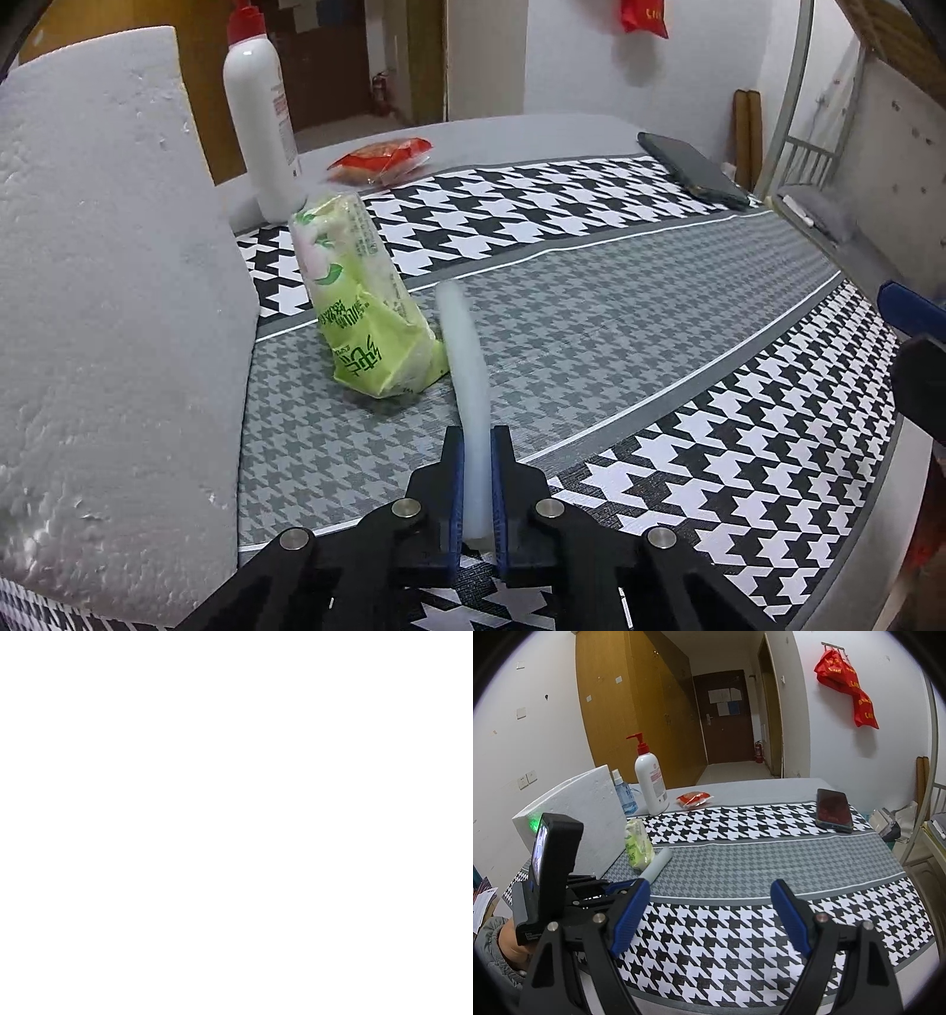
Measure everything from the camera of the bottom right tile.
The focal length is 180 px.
<question>distance from the patterned counter at (769, 861) to the spot at pixel (608, 820)?</question>
<answer>About 27.0 cm</answer>
<question>distance from the spot at pixel (787, 819) to the spot at pixel (794, 773)?</question>
<answer>About 149.8 cm</answer>
<question>distance from the spot at pixel (596, 705) to the spot at pixel (814, 788)?</question>
<answer>About 177.1 cm</answer>
<question>distance from the spot at pixel (706, 727) to the spot at pixel (713, 897)?</question>
<answer>About 388.3 cm</answer>
<question>In this picture, how far from the camera is the patterned counter at (769, 861)?</question>
<answer>About 24.4 cm</answer>
<question>Work out how much farther the spot at pixel (794, 773) lies from the camera than the spot at pixel (608, 820) does.</question>
<answer>About 127.3 cm</answer>
<question>Checking: how far is the spot at pixel (787, 819) from my camera right now?</question>
<answer>About 32.2 cm</answer>
